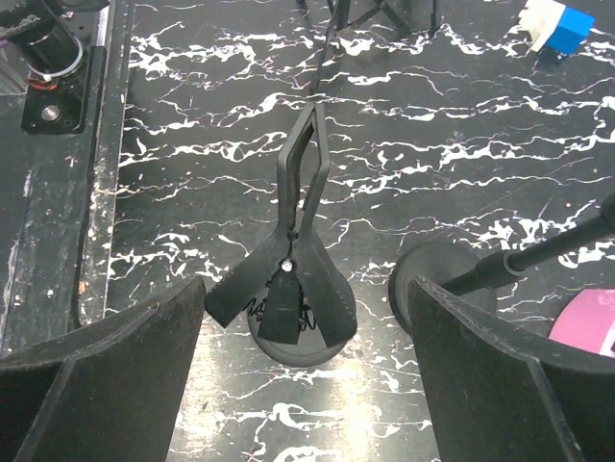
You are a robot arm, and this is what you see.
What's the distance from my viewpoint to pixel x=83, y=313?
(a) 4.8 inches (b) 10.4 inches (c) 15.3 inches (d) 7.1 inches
(c)

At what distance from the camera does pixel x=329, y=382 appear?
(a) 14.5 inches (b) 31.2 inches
(a)

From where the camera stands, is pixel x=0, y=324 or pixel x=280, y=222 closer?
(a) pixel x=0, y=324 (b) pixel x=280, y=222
(b)

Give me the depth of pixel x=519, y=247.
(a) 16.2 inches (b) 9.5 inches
(a)

